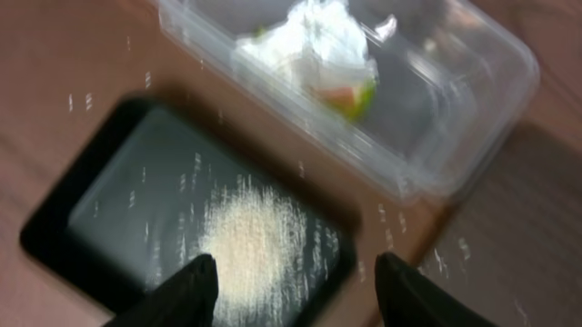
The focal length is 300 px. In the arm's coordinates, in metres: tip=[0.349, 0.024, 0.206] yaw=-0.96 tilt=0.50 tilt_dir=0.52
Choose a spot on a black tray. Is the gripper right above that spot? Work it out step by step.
Black tray: pixel (100, 232)
Going straight down, the gripper lands at: (281, 205)
Gap right in the image ≈ -0.188 m
Gap up in the image ≈ -0.028 m
Image right, in the arm's axes = (cos(yaw), sin(yaw)) = (cos(-0.96), sin(-0.96)) = (0.574, -0.819)
Image up, in the arm's axes = (-sin(yaw), cos(yaw)) = (0.819, 0.574)
Move = gap right × image right + gap up × image up = -0.188 × (0.574, -0.819) + (-0.028) × (0.819, 0.574) = (-0.131, 0.138) m
New position = tip + move = (0.349, 0.024) + (-0.131, 0.138) = (0.218, 0.162) m
Distance to move = √((-0.131)² + 0.138²) = 0.190 m
Lined up (within 0.02 m)? 0.190 ≥ 0.02, so no
